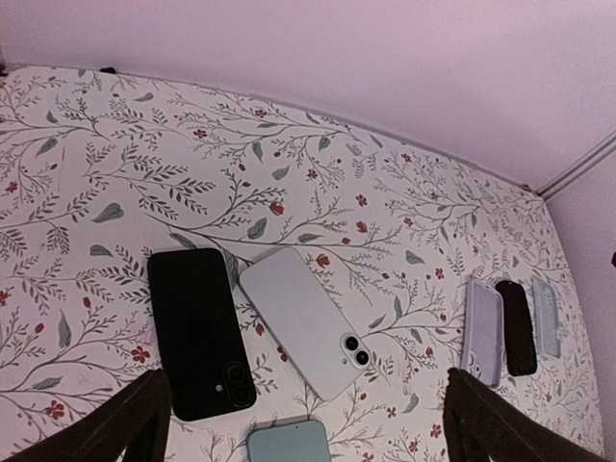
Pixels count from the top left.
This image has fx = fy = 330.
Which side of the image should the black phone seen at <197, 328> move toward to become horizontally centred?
right

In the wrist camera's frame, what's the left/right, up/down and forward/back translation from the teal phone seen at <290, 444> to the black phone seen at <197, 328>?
7.6 centimeters to the left, 10.2 centimeters up, 1.4 centimeters forward

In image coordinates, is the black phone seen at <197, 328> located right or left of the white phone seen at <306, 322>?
left

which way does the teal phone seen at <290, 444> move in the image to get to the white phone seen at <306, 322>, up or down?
up

